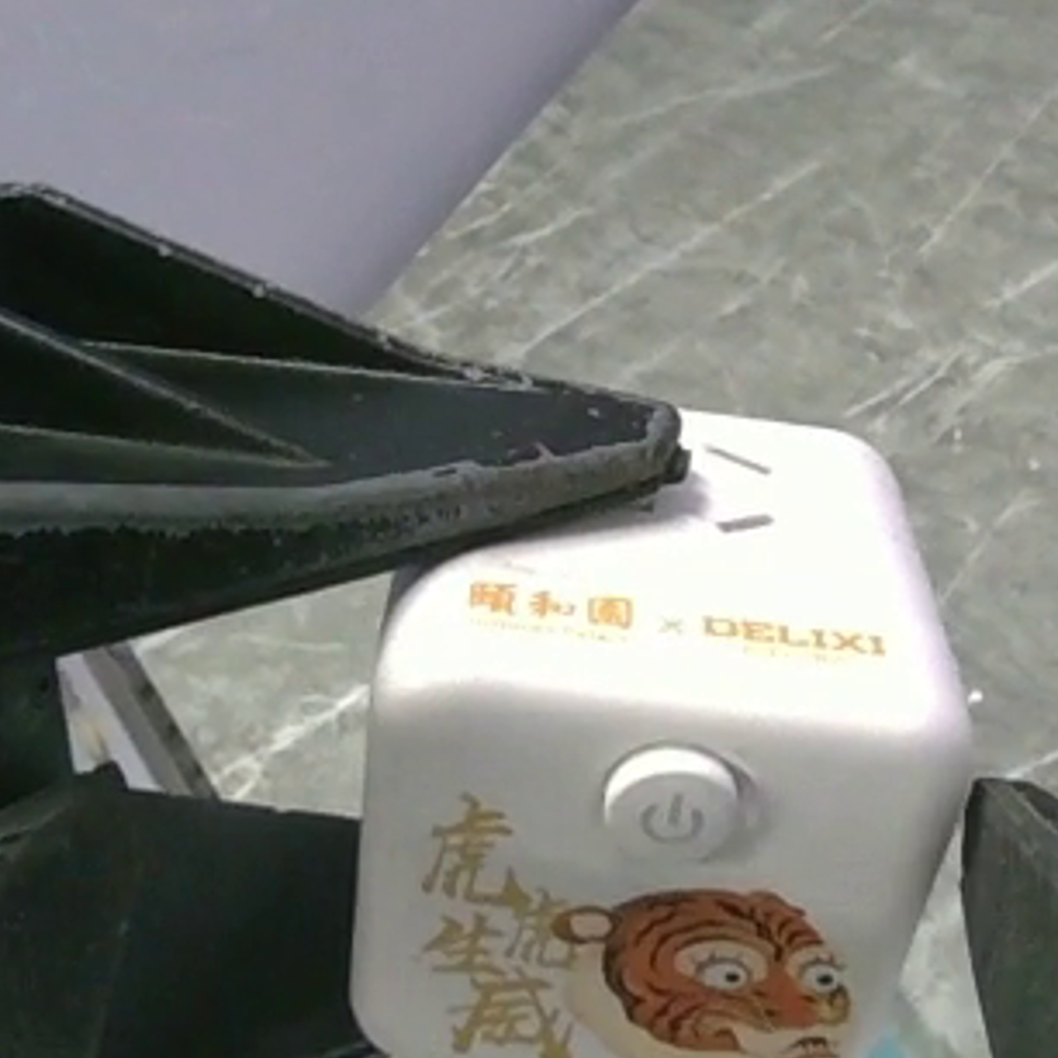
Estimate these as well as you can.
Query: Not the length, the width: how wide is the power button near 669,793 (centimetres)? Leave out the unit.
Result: 1.2
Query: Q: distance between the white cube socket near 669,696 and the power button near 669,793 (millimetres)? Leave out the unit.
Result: 9
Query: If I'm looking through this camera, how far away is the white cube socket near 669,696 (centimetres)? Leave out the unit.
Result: 13.2
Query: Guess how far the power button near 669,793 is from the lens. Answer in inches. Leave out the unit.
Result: 5.3
